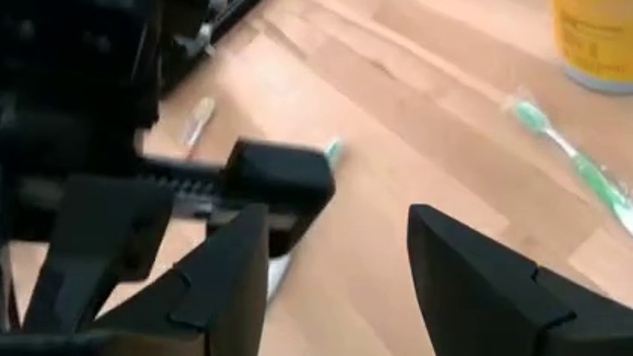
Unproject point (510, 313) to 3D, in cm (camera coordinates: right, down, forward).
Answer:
(2.6, 1.8, 6.9)

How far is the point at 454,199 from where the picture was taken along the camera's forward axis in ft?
1.404

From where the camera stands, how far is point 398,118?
49.6cm

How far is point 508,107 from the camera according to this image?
0.448 meters

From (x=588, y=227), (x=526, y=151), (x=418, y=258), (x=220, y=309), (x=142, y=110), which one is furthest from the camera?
(x=526, y=151)

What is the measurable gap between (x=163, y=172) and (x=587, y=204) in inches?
13.31

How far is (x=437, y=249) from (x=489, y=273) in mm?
17

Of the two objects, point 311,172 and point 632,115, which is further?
point 632,115

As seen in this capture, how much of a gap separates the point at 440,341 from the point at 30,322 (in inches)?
3.80

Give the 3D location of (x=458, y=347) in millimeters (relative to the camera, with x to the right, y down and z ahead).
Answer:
(24, 28, 85)

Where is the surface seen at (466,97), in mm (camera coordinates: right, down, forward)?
(144, -78, 472)

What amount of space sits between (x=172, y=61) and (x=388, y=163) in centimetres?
37.7

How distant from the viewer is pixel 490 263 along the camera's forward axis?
0.078m

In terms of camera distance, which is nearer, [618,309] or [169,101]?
[618,309]

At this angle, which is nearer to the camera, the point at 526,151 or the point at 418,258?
the point at 418,258

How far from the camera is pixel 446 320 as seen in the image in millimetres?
89

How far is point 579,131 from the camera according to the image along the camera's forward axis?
409 mm

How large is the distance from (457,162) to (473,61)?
4.57 inches

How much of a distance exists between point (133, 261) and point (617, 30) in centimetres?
36.3

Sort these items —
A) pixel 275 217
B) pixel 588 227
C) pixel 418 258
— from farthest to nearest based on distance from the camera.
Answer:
pixel 588 227 → pixel 275 217 → pixel 418 258

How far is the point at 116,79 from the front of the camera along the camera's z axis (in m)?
0.143

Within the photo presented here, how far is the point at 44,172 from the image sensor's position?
0.144 metres

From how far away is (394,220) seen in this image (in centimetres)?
44.3
